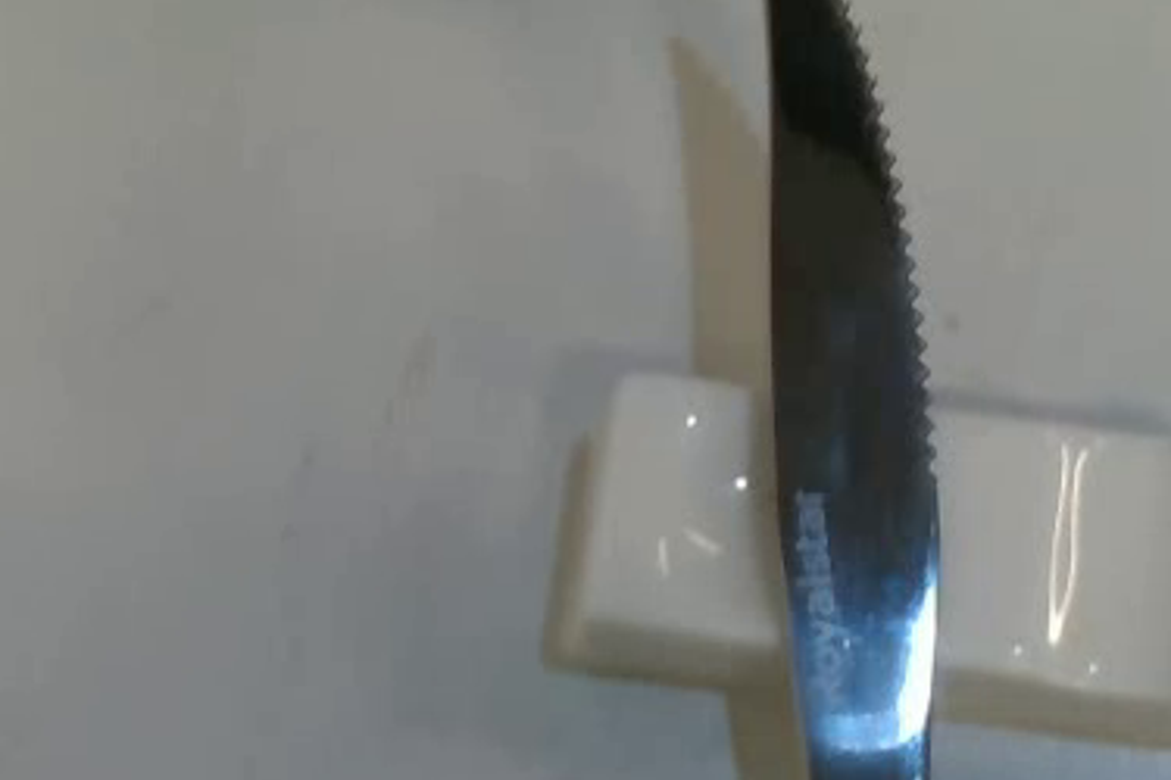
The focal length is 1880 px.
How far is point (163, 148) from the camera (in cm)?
24.5
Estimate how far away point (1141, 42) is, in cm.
24.3
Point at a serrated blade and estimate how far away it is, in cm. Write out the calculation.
Pixel: (844, 485)
Edges: (775, 470), (931, 460)
Size in pixels = sqrt((931 - 775)**2 + (470 - 460)**2) = 156 px
Actual size ~ 1.5 cm
Distance from the camera = focal length * actual size / size in pixels = 1880 * 1.5 / 156 = 18.1 cm
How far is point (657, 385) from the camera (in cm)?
21.6
